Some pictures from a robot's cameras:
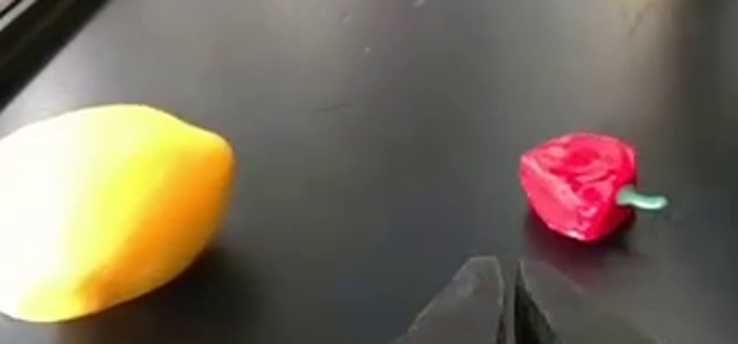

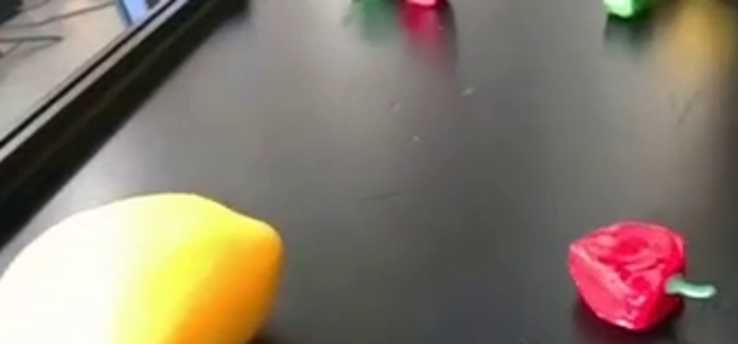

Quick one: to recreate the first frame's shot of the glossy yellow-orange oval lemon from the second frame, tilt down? Yes
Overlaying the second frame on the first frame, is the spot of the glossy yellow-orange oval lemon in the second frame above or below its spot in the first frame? Below
